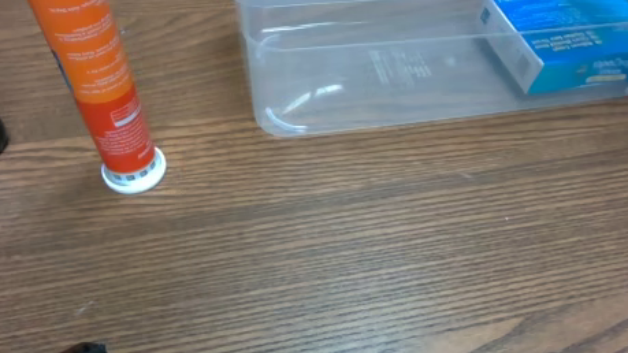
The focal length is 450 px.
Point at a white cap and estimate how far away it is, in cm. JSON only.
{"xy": [136, 182], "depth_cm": 23.8}
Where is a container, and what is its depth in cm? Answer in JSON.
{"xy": [370, 44], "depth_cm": 22.0}
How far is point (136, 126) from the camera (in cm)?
21.5
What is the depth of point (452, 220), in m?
0.243
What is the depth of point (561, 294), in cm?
22.1
